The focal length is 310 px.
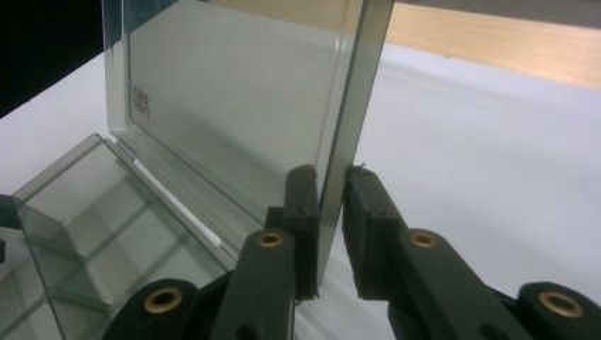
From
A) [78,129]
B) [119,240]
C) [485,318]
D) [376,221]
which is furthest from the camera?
[78,129]

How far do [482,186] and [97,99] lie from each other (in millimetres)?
365

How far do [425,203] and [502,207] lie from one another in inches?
1.46

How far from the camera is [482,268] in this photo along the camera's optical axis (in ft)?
0.473

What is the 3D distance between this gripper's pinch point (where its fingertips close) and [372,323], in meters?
0.074

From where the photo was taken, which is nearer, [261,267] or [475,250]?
[261,267]

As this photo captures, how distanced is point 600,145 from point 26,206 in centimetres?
34.5

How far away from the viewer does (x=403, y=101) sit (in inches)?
8.59

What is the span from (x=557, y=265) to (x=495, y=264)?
0.025 meters

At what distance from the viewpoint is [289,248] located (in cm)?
6.8

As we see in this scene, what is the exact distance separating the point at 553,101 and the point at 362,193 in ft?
0.588

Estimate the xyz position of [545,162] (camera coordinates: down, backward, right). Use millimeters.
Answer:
(-5, -167, 134)

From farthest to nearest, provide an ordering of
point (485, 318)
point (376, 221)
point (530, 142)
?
point (530, 142), point (376, 221), point (485, 318)

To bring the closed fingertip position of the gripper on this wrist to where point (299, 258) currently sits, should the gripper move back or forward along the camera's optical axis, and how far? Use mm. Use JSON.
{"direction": "back", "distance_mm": 34}

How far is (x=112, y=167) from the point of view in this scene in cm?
23.1

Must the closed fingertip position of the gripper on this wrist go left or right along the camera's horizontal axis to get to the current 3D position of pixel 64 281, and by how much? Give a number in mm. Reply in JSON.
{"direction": "left", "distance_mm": 139}

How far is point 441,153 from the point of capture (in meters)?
0.186

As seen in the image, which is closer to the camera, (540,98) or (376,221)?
(376,221)

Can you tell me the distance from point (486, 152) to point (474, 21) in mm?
173

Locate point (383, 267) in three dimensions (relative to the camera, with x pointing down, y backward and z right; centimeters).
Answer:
(2.4, -7.7, 2.1)

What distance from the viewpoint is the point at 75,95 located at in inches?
13.54

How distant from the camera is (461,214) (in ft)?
0.529

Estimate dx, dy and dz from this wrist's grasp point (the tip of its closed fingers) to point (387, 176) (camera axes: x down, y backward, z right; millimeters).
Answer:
(-5, -73, 44)

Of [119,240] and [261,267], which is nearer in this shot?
[261,267]

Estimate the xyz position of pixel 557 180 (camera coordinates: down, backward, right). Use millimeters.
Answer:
(5, -159, 135)

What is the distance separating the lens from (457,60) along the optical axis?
0.230m

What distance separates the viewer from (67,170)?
210 millimetres
